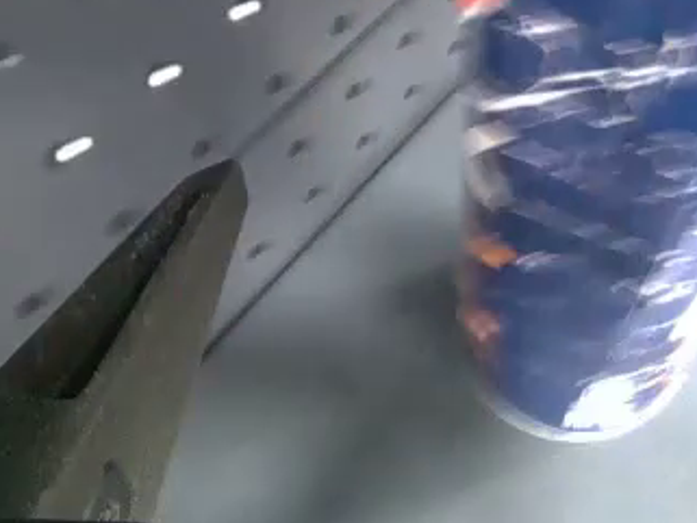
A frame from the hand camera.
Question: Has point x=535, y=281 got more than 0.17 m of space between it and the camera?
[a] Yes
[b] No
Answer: b

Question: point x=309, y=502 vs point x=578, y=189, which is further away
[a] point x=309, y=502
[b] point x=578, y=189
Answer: a

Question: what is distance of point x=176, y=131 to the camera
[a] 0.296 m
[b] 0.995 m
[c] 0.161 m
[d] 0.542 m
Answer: c

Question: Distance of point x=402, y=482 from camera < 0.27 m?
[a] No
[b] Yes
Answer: b

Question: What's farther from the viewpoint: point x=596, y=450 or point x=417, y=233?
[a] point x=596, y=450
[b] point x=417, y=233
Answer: b

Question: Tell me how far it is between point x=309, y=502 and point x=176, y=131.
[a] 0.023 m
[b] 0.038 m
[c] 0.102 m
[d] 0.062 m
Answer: c

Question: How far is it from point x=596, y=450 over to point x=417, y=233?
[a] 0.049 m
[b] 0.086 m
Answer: b

